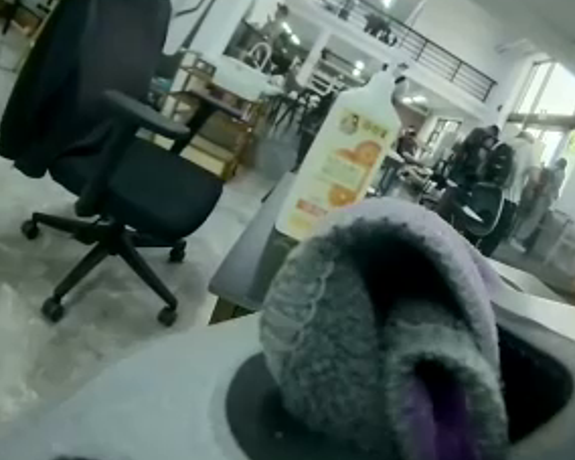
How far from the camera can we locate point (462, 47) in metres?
3.988

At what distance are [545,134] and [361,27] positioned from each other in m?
4.244

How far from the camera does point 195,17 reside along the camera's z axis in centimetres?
298.7

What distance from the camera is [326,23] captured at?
14.703 feet

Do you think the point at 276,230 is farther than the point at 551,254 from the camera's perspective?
No

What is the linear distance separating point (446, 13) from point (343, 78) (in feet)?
7.120

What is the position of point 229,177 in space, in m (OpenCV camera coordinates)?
(-0.475, -0.409, 2.608)

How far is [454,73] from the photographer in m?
4.258

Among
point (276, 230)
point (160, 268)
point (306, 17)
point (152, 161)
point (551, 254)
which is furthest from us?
point (306, 17)

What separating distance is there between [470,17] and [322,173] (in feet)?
17.521

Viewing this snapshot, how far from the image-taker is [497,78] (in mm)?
4062

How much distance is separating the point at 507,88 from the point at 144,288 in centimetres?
575.2

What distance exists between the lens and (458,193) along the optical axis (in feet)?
2.238

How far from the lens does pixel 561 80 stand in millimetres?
3696

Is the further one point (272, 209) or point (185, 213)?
point (185, 213)

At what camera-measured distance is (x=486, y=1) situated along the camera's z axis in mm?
2052

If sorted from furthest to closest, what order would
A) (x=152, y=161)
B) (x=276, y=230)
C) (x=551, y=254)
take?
(x=551, y=254), (x=152, y=161), (x=276, y=230)

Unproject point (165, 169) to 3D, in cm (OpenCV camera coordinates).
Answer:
(-47.2, -20.9, 121.9)

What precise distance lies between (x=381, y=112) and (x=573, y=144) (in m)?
5.901

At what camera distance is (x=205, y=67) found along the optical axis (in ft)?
7.787

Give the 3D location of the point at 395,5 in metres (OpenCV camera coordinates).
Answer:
(1.574, -3.734, 3.999)

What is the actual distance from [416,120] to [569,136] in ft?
9.915

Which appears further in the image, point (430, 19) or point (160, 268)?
point (430, 19)
